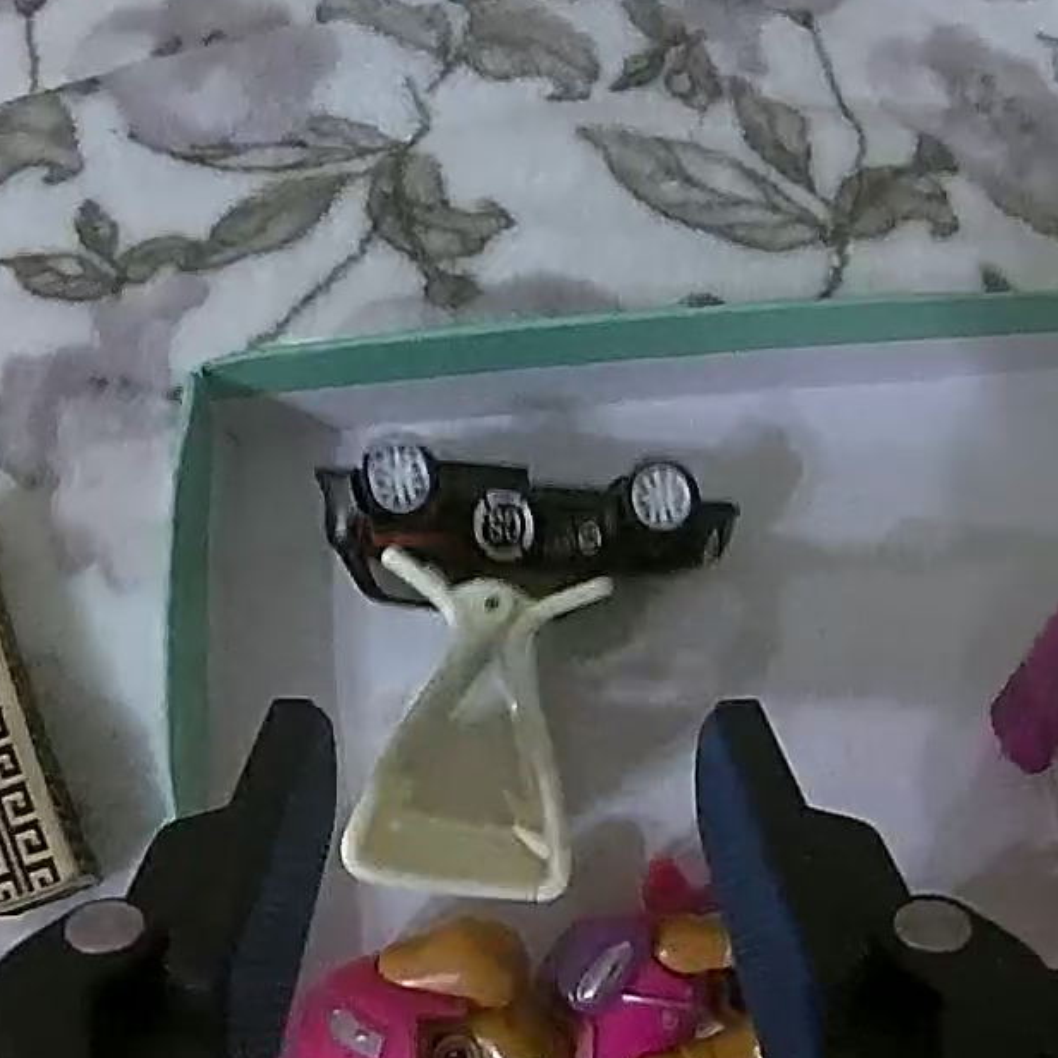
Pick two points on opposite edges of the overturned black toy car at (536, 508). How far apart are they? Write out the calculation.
True span ≈ 6.4 cm
Edge pixels: (324, 534), (702, 488)
Span in pixels = √((702 - 324)² + (534 - 488)²) = 381 px
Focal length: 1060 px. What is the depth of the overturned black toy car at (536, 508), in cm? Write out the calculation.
Distance = focal length · true span / span in pixels = 1060 · 6.4 / 381 = 17.8 cm
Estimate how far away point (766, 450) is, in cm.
21.6
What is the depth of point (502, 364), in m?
0.202
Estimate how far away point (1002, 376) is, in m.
0.226
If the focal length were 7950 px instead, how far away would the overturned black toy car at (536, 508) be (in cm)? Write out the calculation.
Distance = focal length · true span / span in pixels = 7950 · 6.4 / 381 = 133.5 cm
